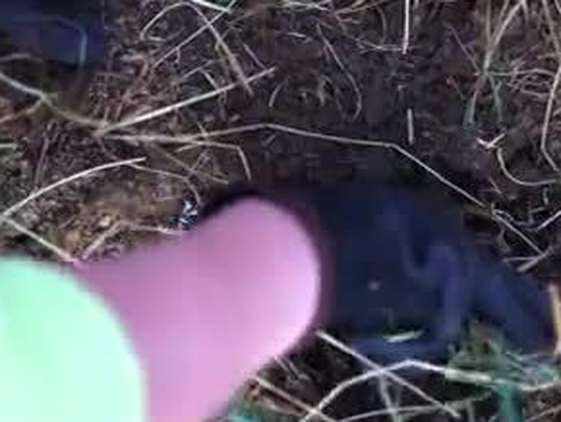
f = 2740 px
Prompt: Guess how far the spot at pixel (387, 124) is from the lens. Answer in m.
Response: Around 1.557 m.

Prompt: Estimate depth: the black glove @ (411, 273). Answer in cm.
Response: Around 141.0 cm.

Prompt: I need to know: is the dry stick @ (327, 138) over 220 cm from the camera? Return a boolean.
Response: False

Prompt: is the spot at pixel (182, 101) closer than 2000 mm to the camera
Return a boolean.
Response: True

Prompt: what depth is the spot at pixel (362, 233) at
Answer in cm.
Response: Around 139.8 cm.

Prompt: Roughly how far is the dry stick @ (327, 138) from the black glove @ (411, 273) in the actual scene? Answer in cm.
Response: Around 16.5 cm.

